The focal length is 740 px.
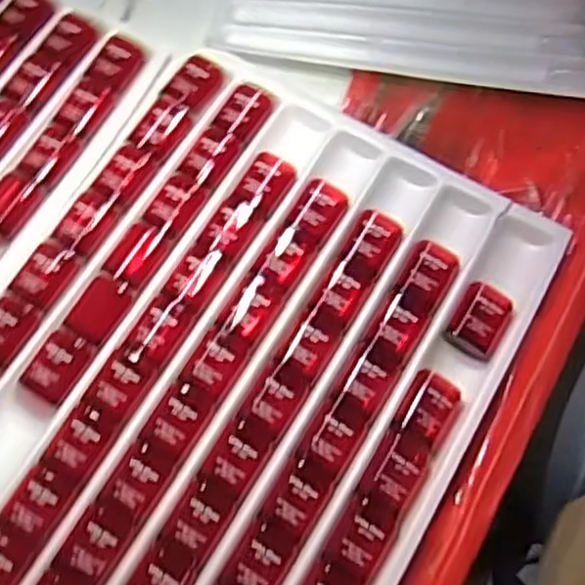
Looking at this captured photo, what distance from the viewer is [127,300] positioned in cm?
46.9

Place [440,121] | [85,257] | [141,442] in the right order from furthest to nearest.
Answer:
[440,121], [85,257], [141,442]

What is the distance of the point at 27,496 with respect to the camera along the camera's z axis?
425mm

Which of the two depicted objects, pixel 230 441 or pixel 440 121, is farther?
pixel 440 121

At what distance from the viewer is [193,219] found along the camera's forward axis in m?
0.491

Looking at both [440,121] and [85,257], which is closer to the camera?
[85,257]

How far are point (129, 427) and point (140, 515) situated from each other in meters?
0.050

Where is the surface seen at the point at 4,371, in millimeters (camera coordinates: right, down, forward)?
(-176, 48, 452)

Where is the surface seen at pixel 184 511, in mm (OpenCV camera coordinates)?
(-61, 123, 424)

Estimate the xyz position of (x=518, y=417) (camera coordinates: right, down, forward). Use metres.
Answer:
(0.139, 0.076, 0.461)

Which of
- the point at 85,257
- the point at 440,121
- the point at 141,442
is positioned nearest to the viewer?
the point at 141,442

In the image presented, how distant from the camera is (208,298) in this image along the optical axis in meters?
0.471

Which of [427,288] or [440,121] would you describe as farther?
[440,121]

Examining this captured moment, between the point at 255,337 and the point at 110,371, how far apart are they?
0.090m

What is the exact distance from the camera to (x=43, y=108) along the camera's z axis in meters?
0.523

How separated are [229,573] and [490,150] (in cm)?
33.2

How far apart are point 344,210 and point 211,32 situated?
0.184 m

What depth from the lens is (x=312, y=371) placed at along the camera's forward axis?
0.454 m

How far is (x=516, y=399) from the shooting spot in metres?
0.469

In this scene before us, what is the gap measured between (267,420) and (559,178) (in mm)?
275

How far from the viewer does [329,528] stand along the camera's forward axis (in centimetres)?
42.2

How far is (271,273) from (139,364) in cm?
9.9

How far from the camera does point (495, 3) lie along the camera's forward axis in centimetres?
55.8
